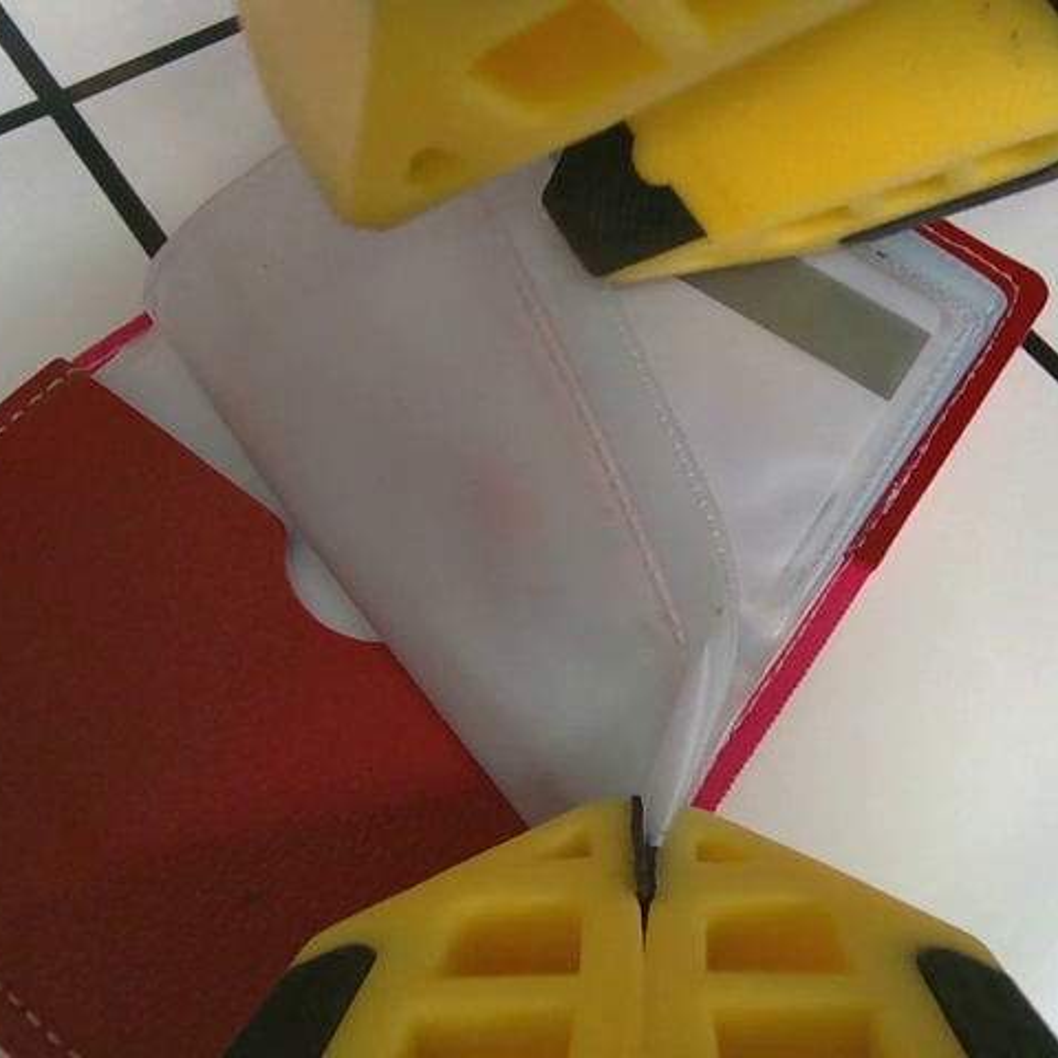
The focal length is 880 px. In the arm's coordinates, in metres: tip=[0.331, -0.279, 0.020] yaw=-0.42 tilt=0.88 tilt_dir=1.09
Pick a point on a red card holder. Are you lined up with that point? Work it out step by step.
Red card holder: at (131, 662)
Going straight down, the gripper lands at: (639, 857)
Offset right in the picture ≈ -0.062 m
Offset up in the picture ≈ 0.022 m
Picture right, in the arm's axes = (cos(yaw), sin(yaw)) = (cos(-0.42), sin(-0.42)) = (0.913, -0.408)
Picture up, in the arm's axes = (-sin(yaw), cos(yaw)) = (0.408, 0.913)
Move = offset right * picture right + offset up * picture up = -0.062 * (0.913, -0.408) + 0.022 * (0.408, 0.913) = (-0.048, 0.045) m
Goal = tip + move = (0.331, -0.279) + (-0.048, 0.045) = (0.283, -0.234) m
Distance to move = sqrt((-0.048)^2 + 0.045^2) = 0.066 m
Lined up (within 0.02 m)? 0.066 >= 0.02, so no
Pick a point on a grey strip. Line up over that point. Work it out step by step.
Grey strip: at (825, 320)
Going straight down, the gripper lands at: (639, 857)
Offset right in the picture ≈ 0.027 m
Offset up in the picture ≈ 0.076 m
Picture right, in the arm's axes = (cos(yaw), sin(yaw)) = (cos(-0.42), sin(-0.42)) = (0.913, -0.408)
Picture up, in the arm's axes = (-sin(yaw), cos(yaw)) = (0.408, 0.913)
Move = offset right * picture right + offset up * picture up = 0.027 * (0.913, -0.408) + 0.076 * (0.408, 0.913) = (0.056, 0.058) m
Goal = tip + move = (0.331, -0.279) + (0.056, 0.058) = (0.387, -0.221) m
Distance to move = sqrt(0.056^2 + 0.058^2) = 0.081 m
Already lined up (within 0.02 m)? 0.081 >= 0.02, so no
